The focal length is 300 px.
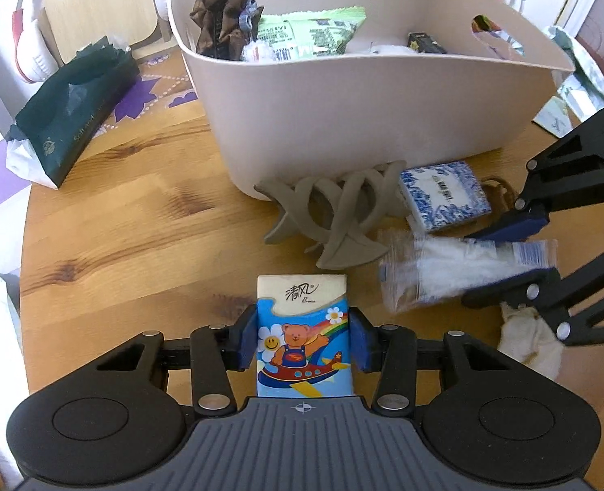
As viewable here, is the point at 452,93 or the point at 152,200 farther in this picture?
the point at 152,200

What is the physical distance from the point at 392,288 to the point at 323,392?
0.072 meters

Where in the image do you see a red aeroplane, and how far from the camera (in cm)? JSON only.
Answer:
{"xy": [289, 374], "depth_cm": 12.4}

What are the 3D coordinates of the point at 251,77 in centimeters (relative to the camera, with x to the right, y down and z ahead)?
(-1.8, -5.9, 9.5)

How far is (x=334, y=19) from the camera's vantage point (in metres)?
0.181

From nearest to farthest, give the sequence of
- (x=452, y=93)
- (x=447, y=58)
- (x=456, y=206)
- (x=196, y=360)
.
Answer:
1. (x=196, y=360)
2. (x=447, y=58)
3. (x=452, y=93)
4. (x=456, y=206)

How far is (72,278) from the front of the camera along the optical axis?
0.572 feet

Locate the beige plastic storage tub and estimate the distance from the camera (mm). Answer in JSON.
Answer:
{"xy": [345, 109], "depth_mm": 122}

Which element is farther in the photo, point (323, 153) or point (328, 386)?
point (323, 153)

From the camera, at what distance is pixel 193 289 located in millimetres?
177

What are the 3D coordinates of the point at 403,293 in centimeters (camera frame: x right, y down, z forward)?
(5.5, 2.6, 15.8)

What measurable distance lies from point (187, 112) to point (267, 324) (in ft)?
0.674

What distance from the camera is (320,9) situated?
0.762ft

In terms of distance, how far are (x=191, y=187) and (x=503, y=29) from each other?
327 mm

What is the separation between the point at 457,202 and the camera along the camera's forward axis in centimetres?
18.4

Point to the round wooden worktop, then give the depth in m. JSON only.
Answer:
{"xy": [121, 251], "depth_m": 0.185}

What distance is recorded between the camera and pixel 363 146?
0.154 metres

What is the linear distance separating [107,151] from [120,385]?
237mm

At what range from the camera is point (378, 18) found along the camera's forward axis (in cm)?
25.5

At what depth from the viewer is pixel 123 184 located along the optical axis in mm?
206
